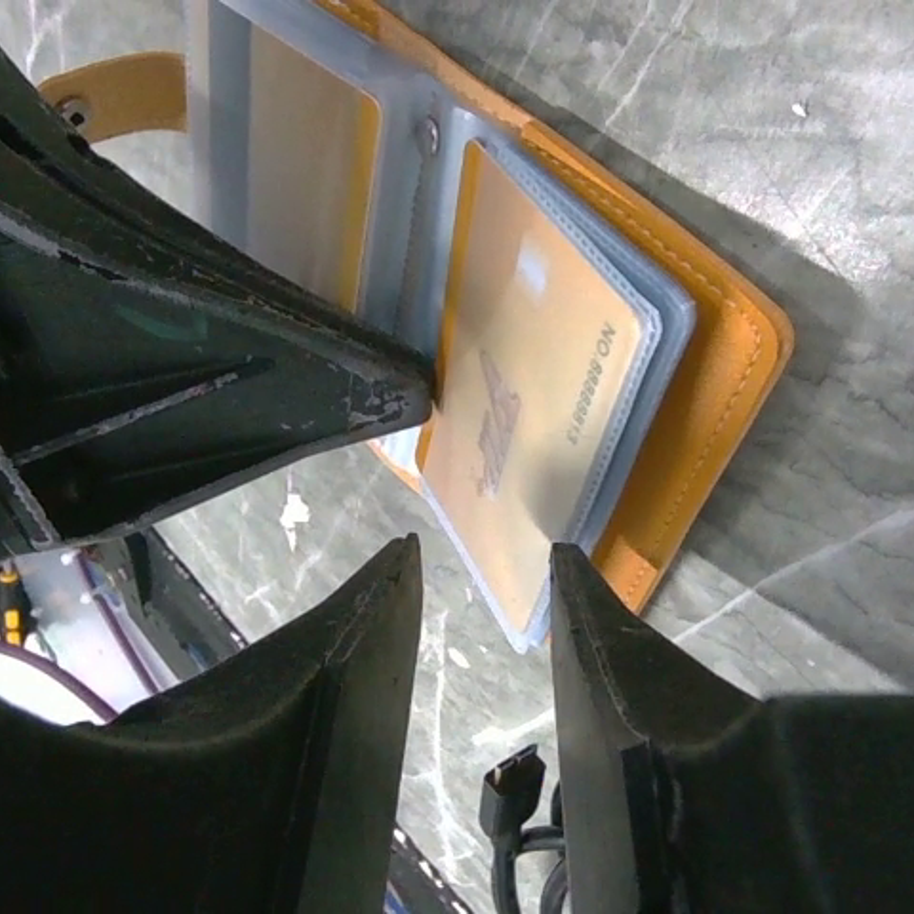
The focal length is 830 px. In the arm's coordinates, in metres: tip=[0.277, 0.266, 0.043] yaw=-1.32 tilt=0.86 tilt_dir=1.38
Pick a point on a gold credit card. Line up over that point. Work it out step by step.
Gold credit card: pixel (541, 324)
Spot straight below the gripper: (542, 522)
Offset right in the image: about -0.004 m
Offset up in the image: about 0.038 m
Image right, in the arm's axes = (cos(yaw), sin(yaw)) = (cos(-1.32), sin(-1.32)) = (0.248, -0.969)
Image up, in the arm's axes = (-sin(yaw), cos(yaw)) = (0.969, 0.248)
Move = offset right * image right + offset up * image up = -0.004 * (0.248, -0.969) + 0.038 * (0.969, 0.248) = (0.036, 0.013) m
New position = tip + move = (0.277, 0.266) + (0.036, 0.013) = (0.313, 0.279) m
Length of the move = sqrt(0.036^2 + 0.013^2) = 0.038 m
Lined up to begin with (within 0.02 m)? 0.038 >= 0.02, so no
